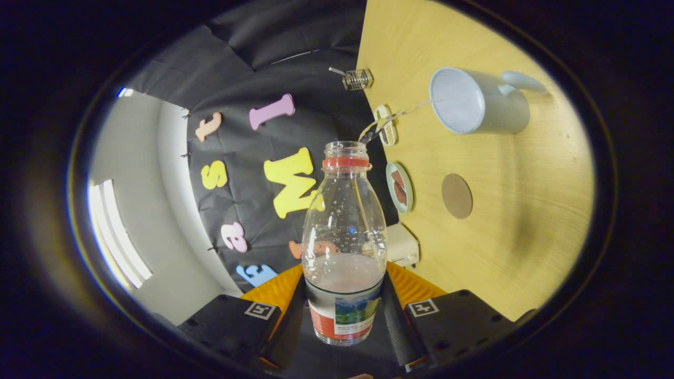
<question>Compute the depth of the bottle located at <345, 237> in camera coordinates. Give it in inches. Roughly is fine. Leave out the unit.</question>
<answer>4</answer>
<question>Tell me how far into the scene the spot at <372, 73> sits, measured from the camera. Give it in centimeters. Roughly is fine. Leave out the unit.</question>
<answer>45</answer>
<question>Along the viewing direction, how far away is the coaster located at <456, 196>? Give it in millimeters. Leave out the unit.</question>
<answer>264</answer>
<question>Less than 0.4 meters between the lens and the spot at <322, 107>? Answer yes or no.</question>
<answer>no</answer>
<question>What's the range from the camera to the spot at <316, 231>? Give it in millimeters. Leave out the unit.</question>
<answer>100</answer>
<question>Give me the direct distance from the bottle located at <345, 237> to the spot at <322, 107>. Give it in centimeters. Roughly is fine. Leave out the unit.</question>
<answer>86</answer>
